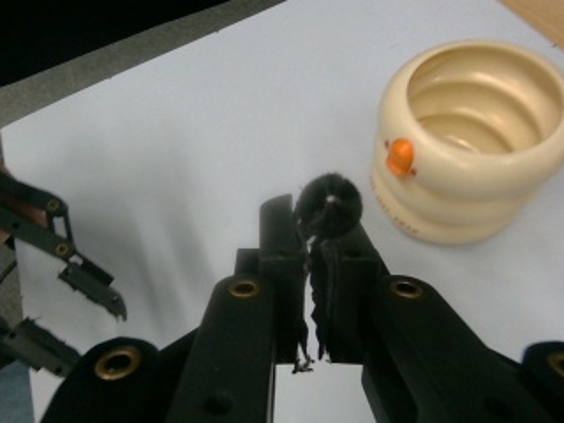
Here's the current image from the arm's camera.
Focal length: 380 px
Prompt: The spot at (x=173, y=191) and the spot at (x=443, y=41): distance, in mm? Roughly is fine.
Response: 283 millimetres.

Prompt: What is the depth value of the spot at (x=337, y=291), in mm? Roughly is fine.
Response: 81 millimetres.

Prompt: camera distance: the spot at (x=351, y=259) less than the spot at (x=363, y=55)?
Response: Yes.

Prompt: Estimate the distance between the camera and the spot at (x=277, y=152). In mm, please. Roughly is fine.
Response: 328 millimetres.

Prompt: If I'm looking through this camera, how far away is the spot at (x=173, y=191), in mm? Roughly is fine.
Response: 325 millimetres.

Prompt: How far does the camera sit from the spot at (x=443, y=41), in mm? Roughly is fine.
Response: 362 millimetres.

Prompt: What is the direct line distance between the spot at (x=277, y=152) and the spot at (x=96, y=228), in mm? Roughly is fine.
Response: 169 millimetres.

